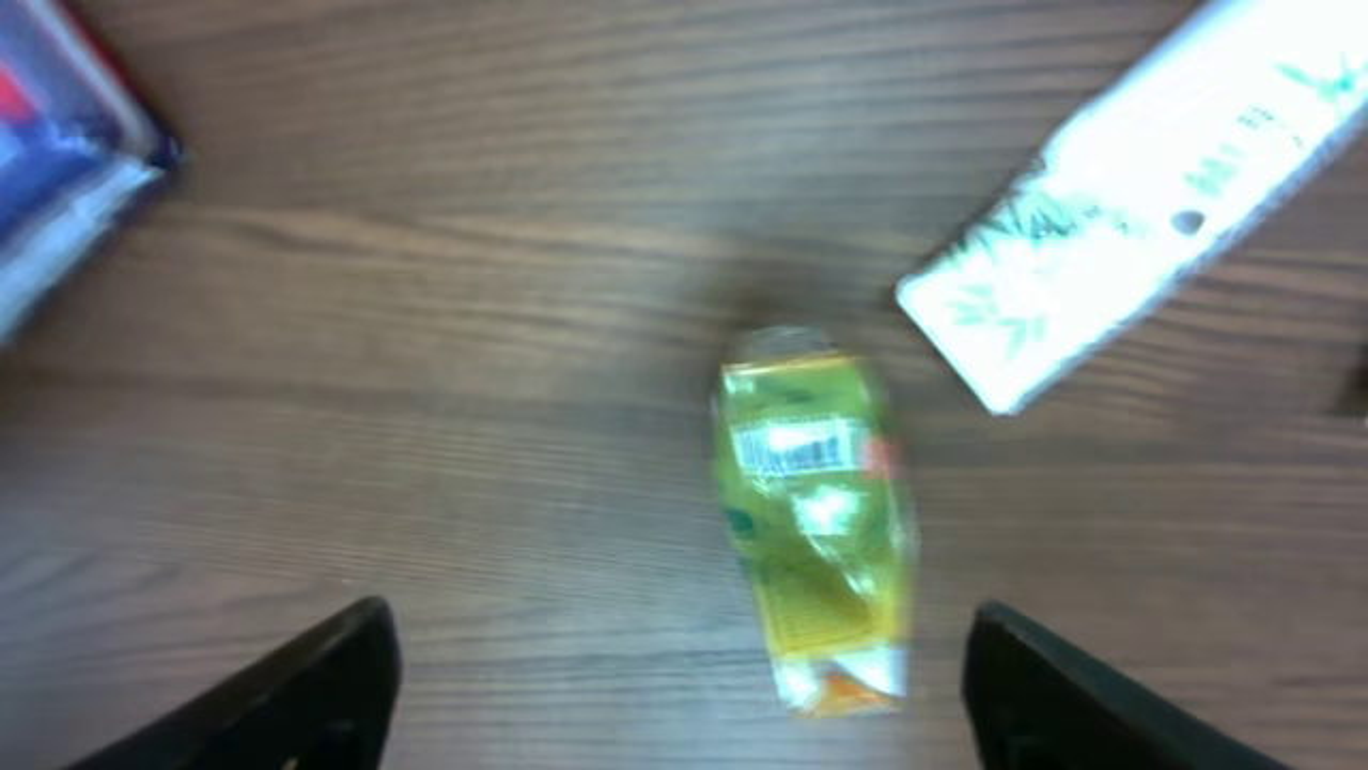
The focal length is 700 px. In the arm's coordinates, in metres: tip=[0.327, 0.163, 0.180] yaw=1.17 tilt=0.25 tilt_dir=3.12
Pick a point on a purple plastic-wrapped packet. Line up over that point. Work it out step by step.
Purple plastic-wrapped packet: pixel (88, 150)
Going straight down, the gripper lands at: (718, 408)
Gap right in the picture ≈ -0.221 m
Gap up in the picture ≈ 0.083 m
Picture right, in the arm's axes = (cos(yaw), sin(yaw)) = (cos(1.17), sin(1.17)) = (0.390, 0.921)
Picture up, in the arm's axes = (-sin(yaw), cos(yaw)) = (-0.921, 0.390)
Move = gap right · picture right + gap up · picture up = -0.221 · (0.390, 0.921) + 0.083 · (-0.921, 0.390) = (-0.163, -0.171) m
Target = tip + move = (0.327, 0.163) + (-0.163, -0.171) = (0.164, -0.008) m
Length of the move = √((-0.163)² + (-0.171)²) = 0.236 m
Lined up before the move (within 0.02 m)? 0.236 ≥ 0.02, so no
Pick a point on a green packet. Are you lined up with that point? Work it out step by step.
Green packet: pixel (824, 537)
Going straight down, the gripper lands at: (718, 408)
Gap right in the picture ≈ 0.036 m
Gap up in the picture ≈ -0.040 m
Picture right, in the arm's axes = (cos(yaw), sin(yaw)) = (cos(1.17), sin(1.17)) = (0.390, 0.921)
Picture up, in the arm's axes = (-sin(yaw), cos(yaw)) = (-0.921, 0.390)
Move = gap right · picture right + gap up · picture up = 0.036 · (0.390, 0.921) + (-0.040) · (-0.921, 0.390) = (0.051, 0.018) m
Target = tip + move = (0.327, 0.163) + (0.051, 0.018) = (0.378, 0.181) m
Length of the move = √(0.051² + 0.018²) = 0.054 m
Lined up (within 0.02 m)? 0.054 ≥ 0.02, so no
